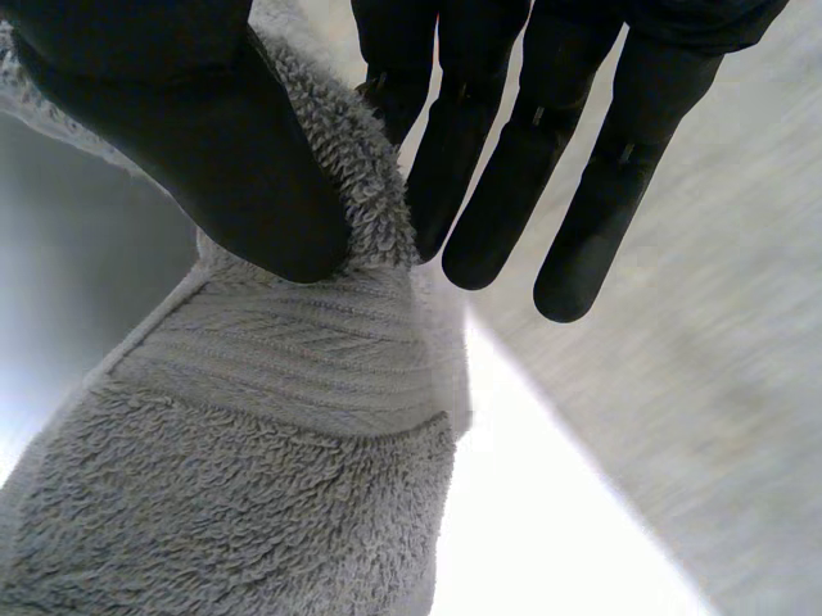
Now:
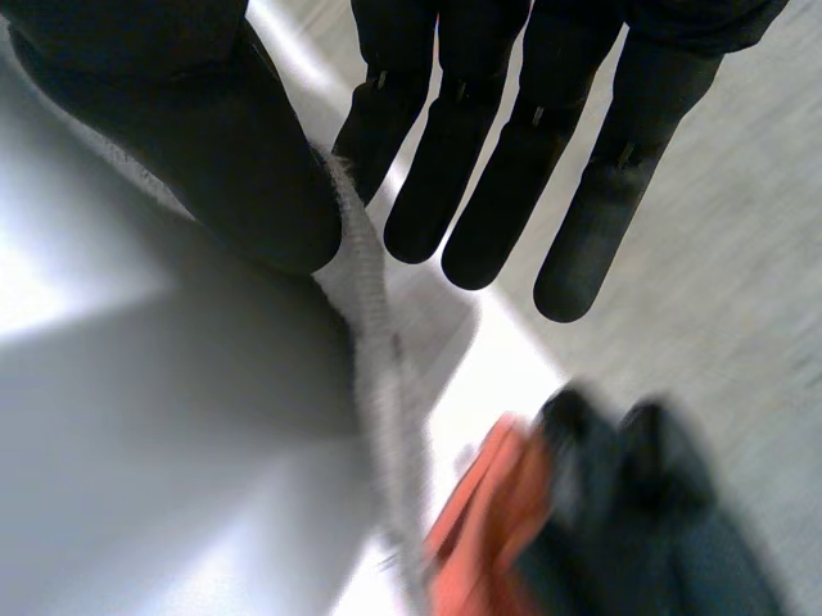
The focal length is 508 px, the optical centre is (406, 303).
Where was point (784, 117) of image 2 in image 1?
out of view
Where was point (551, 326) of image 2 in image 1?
[680, 513]
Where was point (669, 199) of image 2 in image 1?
[812, 376]
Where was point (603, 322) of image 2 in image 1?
[744, 514]
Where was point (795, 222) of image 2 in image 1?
out of view
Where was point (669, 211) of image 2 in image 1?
[814, 389]
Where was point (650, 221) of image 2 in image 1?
[790, 399]
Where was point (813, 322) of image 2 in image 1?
out of view
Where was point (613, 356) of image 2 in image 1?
[764, 556]
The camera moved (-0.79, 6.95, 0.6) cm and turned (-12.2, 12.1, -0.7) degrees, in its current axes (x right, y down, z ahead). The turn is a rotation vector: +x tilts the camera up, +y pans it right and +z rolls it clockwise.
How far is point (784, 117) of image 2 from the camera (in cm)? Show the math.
In image 1: out of view, so can't triangulate
Depth ≈ 45.5 cm
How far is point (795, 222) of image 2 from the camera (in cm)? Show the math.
In image 1: out of view, so can't triangulate
Depth ≈ 47.2 cm
